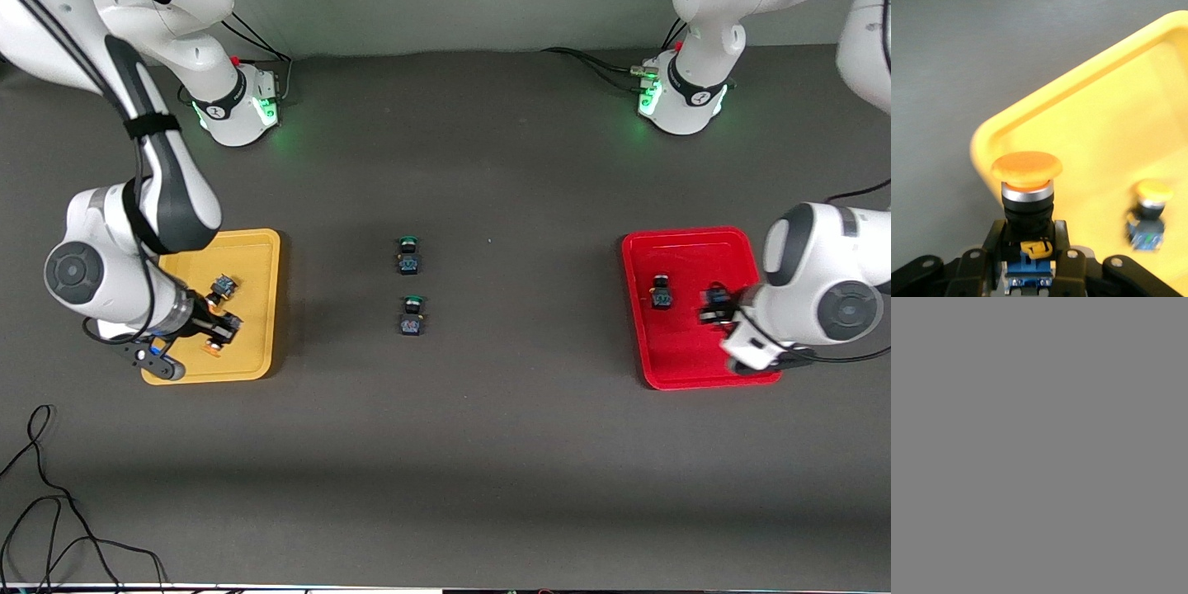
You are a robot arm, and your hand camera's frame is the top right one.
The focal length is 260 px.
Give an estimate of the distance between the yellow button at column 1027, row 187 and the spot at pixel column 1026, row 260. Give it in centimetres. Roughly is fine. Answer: 4cm
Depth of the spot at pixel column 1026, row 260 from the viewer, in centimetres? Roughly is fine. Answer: 15cm
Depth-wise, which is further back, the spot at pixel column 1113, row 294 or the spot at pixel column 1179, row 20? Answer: the spot at pixel column 1179, row 20
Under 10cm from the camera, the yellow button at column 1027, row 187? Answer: no
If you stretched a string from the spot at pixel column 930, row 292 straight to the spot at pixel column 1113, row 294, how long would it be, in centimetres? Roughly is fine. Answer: 7cm
